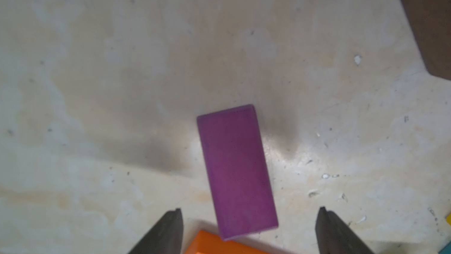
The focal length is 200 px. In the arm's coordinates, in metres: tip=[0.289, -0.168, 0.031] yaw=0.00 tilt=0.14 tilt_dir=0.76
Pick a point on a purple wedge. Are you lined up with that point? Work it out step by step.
Purple wedge: at (237, 171)
Spot straight below the gripper: (244, 217)
Offset right in the image ≈ -0.003 m
Offset up in the image ≈ 0.020 m
Image right, in the arm's axes = (cos(yaw), sin(yaw)) = (cos(0.00), sin(0.00)) = (1.000, 0.000)
Image up, in the arm's axes = (-sin(yaw), cos(yaw)) = (0.000, 1.000)
Move = offset right × image right + offset up × image up = -0.003 × (1.000, 0.000) + 0.020 × (0.000, 1.000) = (-0.003, 0.020) m
New position = tip + move = (0.289, -0.168) + (-0.003, 0.020) = (0.286, -0.148) m
Distance to move = √((-0.003)² + 0.020²) = 0.02022 m
Lined up (within 0.02 m)? 0.02022 ≥ 0.02, so no
